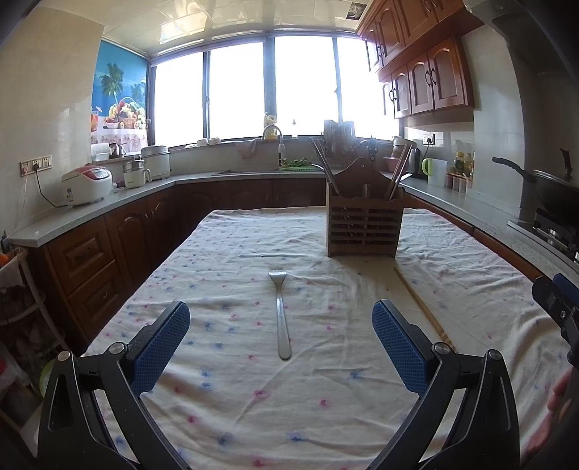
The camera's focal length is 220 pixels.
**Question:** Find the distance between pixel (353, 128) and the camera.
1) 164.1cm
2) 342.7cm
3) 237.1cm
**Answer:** 1)

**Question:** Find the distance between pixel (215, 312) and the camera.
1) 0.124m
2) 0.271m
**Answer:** 2)

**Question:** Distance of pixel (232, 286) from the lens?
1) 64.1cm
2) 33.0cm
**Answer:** 2)

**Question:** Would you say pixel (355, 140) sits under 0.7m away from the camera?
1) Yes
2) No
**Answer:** 2)

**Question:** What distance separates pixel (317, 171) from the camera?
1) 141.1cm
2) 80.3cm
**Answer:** 1)

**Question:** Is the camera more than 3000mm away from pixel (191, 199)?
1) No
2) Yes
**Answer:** 1)

